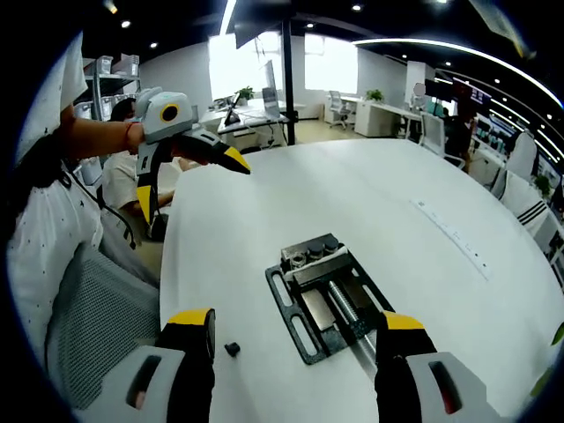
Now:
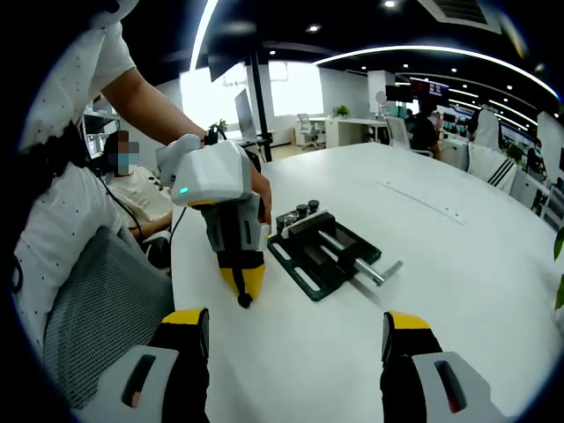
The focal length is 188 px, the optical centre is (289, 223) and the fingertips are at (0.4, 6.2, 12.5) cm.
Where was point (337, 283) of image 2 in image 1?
[336, 349]
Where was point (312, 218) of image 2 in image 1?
[325, 262]
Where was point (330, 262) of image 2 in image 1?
[334, 326]
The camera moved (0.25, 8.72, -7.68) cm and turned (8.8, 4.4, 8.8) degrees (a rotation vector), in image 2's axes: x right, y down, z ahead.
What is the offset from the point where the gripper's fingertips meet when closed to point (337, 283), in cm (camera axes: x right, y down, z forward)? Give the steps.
Same point in image 1: (336, 349)
Lens distortion: too large to triangulate
Depth by eye ≈ 23.2 cm
Right of the camera ≈ 6.3 cm
Down from the camera ≈ 7.9 cm
Offset = (right, down, depth) - fingertips = (6.3, 7.9, 23.2) - (0.4, 6.2, 12.5) = (5.9, 1.7, 10.7) cm
Between the fingers? no
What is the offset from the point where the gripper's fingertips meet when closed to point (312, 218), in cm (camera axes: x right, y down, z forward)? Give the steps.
Same point in image 1: (325, 262)
Lens distortion: small
Corrected for the turn = (325, 262) rotated by (-8.8, -4.4, -8.8) degrees = (319, 287)
Parallax in y = 287 - 218 = 69 px
Pixels from centre = 287 - 223 = 64 px
Depth = (focal length · move down - pixels from centre · move ahead) / parallax = (188 · 8.72 - 64 · (-7.68)) / 69 = (1639.36 - (-491.52)) / 69 = 2130.88 / 69 = 30.9 cm
Right of the camera = (x - centre x) · depth / focal length = (312 - 289) · 30.9 / 188 = 3.8 cm
Down from the camera = (y - centre y) · depth / focal length = (218 - 223) · 30.9 / 188 = -0.8 cm
Offset = (right, down, depth) - fingertips = (3.8, -0.8, 30.9) - (0.4, 6.2, 12.5) = (3.4, -7.0, 18.4) cm
Between the fingers? no
